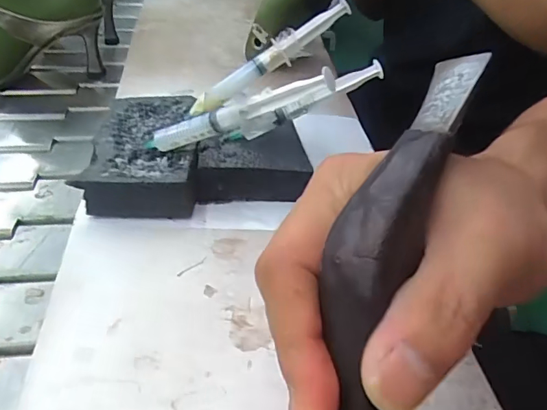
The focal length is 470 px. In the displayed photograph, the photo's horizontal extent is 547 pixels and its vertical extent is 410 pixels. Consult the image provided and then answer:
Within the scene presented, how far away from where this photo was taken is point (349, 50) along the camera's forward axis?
0.872 m

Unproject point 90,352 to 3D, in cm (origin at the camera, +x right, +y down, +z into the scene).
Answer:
(-10.1, 8.1, 27.1)

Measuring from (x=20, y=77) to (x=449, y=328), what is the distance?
67.1cm

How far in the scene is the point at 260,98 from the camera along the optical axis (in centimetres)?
30.7

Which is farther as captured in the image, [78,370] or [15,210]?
[15,210]

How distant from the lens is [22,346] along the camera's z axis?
334 millimetres

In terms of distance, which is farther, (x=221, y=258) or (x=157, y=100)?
(x=157, y=100)

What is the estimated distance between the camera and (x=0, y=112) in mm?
563

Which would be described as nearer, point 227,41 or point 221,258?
point 221,258

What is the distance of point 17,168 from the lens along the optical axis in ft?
1.562

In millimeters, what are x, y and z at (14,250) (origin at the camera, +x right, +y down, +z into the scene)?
(-211, 36, 396)

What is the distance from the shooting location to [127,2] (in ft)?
2.911

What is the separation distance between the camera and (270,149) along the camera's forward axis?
37.0 centimetres

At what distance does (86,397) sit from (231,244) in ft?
0.422

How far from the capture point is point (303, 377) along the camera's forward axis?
13.9 cm

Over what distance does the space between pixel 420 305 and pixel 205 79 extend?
1.532ft

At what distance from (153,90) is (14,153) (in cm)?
15.7

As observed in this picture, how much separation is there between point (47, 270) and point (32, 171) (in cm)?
13.8

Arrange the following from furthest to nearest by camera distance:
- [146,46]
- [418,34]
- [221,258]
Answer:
[418,34]
[146,46]
[221,258]

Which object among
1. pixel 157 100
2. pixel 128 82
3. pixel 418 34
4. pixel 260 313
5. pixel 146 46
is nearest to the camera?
pixel 260 313

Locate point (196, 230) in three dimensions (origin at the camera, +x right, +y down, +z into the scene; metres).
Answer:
(-0.056, 0.018, 0.344)

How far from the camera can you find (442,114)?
16.8 centimetres

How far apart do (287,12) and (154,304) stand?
0.372 metres
